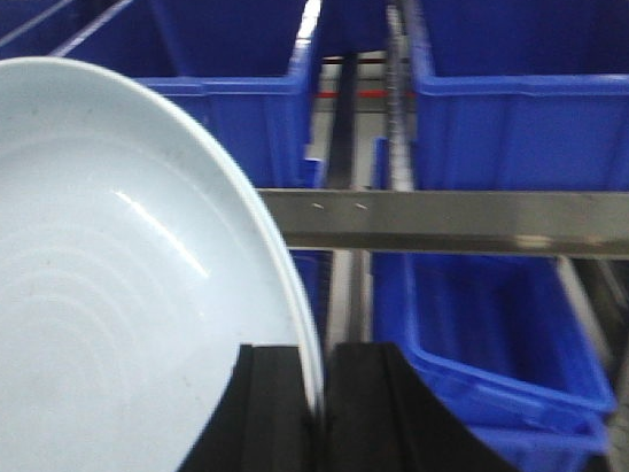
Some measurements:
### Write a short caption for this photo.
White round object before blue bins

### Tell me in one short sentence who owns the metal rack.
I can't tell from the photo who owns the rack.

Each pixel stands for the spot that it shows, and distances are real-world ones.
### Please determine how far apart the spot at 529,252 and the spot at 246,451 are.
75.0cm

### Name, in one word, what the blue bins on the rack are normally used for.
Storage

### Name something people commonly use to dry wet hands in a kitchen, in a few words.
A tea towel

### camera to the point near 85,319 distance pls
16.2cm

